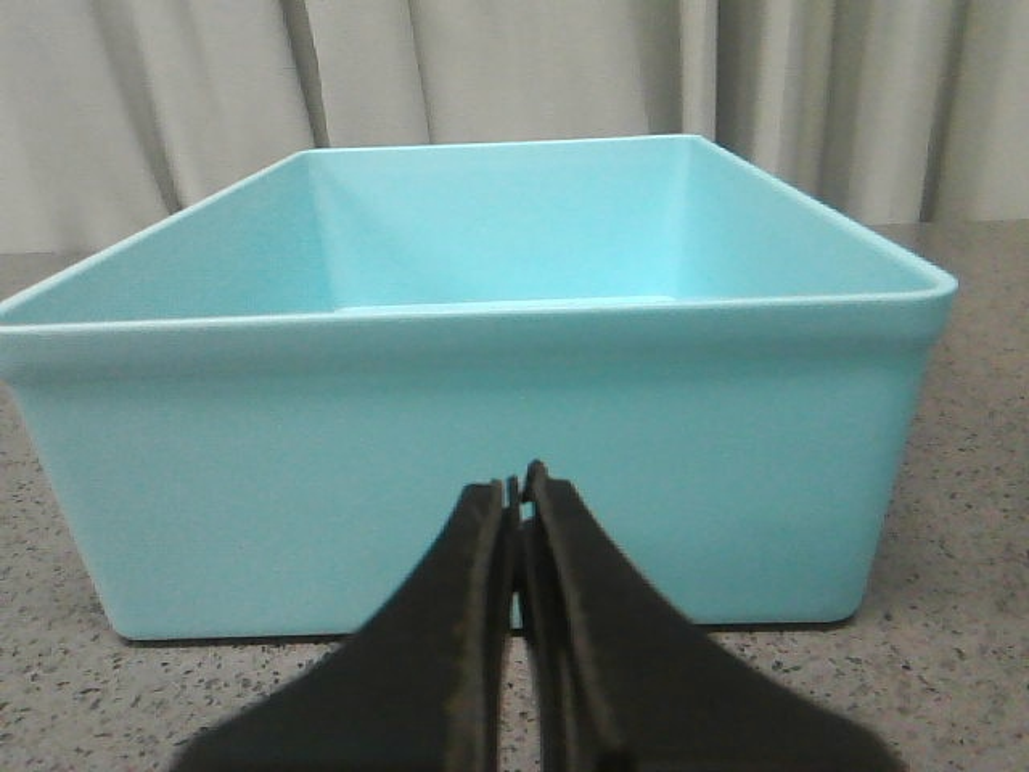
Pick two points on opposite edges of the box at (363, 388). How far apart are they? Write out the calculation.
Real span ≈ 21.6 cm
Edge pixels: (17, 398), (920, 374)
Apparent span = √((920 - 17)² + (398 - 374)²) = 903 px
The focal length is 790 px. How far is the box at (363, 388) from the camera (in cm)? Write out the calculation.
Depth = focal length × real span / apparent span = 790 × 21.6 / 903 = 18.9 cm
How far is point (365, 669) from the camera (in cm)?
6.9
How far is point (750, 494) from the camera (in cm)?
20.4
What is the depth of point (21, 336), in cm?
18.3
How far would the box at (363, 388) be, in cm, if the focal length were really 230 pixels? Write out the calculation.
Depth = focal length × real span / apparent span = 230 × 21.6 / 903 = 5.5 cm
